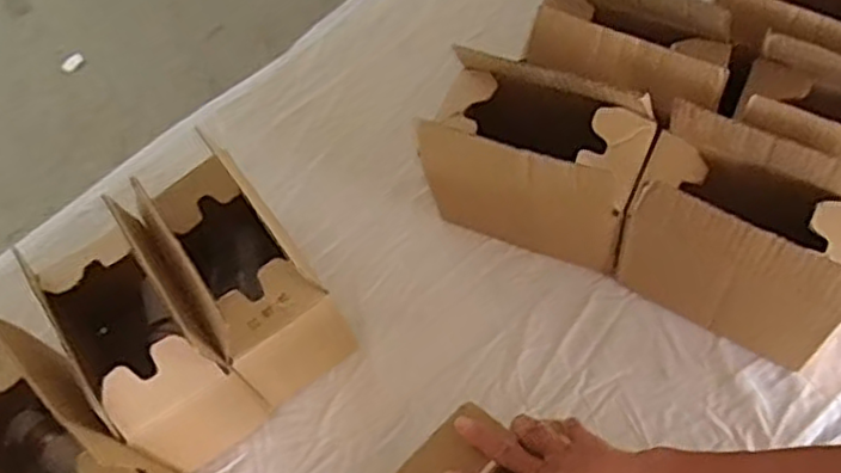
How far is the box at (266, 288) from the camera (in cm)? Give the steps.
Endpoints: (134, 179), (285, 404)
True size ~ 23.3 cm
Apparent size = sqrt((285 - 134)**2 + (404 - 179)**2) = 271 px
Focal length ~ 780 px
Distance from the camera = focal length * true size / apparent size = 780 * 23.3 / 271 = 67.1 cm
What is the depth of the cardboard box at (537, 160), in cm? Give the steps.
Endpoints: (417, 124), (633, 190)
True size ~ 20.2 cm
Apparent size = sqrt((633 - 417)**2 + (190 - 124)**2) = 226 px
Distance from the camera = focal length * true size / apparent size = 780 * 20.2 / 226 = 69.7 cm
